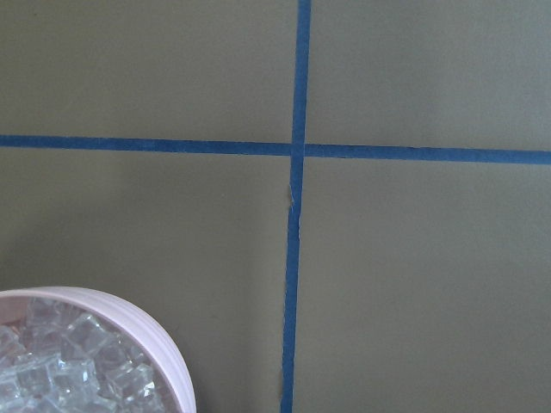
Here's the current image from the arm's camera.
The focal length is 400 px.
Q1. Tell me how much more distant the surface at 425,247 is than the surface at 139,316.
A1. about 4.7 cm

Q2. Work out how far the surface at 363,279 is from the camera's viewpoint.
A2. about 31.9 cm

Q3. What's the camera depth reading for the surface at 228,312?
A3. about 32.9 cm

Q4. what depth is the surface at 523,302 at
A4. about 31.2 cm

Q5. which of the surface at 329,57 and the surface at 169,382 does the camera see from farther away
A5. the surface at 329,57

